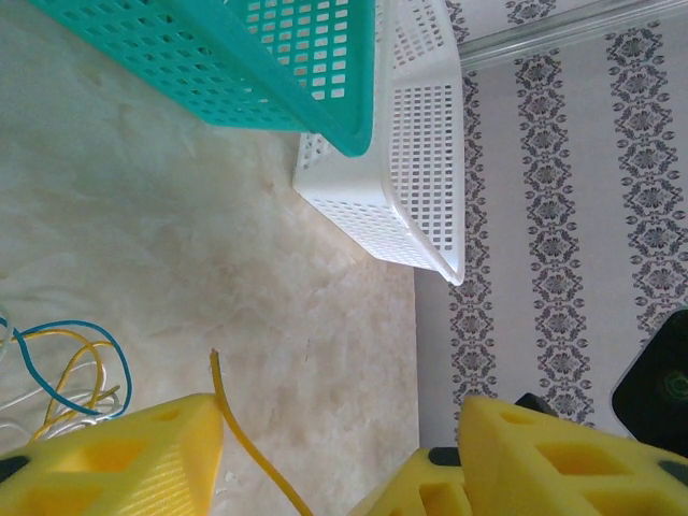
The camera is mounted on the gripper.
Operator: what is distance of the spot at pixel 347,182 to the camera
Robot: ~13 inches
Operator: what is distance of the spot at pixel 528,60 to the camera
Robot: ~28 inches
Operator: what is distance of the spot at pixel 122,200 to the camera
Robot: ~9 inches
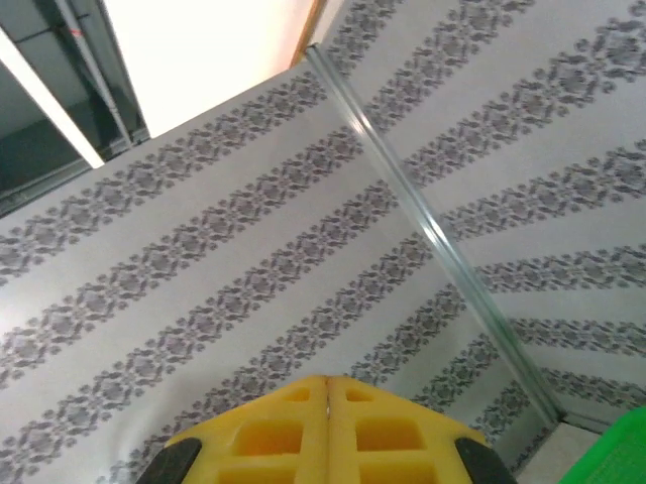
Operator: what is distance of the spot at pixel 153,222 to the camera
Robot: ~27 inches
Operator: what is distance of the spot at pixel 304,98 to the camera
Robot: ~32 inches
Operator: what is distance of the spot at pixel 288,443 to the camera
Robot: ~3 inches
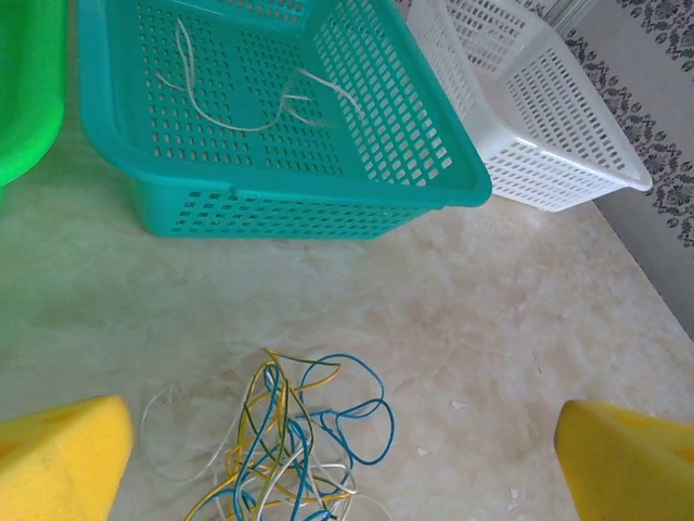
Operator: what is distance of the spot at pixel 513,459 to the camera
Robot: ~13 inches
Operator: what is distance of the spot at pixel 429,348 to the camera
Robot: ~14 inches
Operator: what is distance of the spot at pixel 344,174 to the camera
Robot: ~16 inches
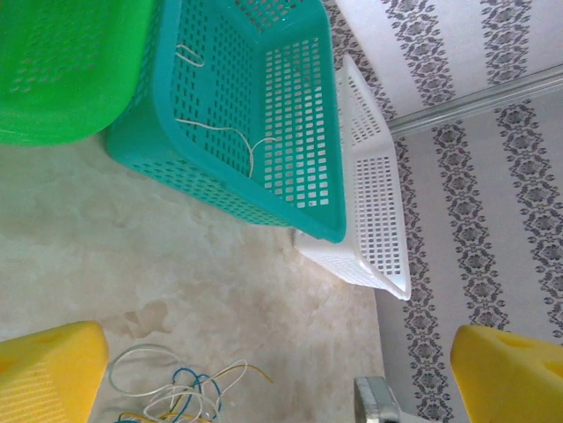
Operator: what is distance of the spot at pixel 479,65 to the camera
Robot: ~27 inches
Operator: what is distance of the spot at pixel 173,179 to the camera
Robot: ~11 inches
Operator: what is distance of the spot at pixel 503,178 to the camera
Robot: ~29 inches
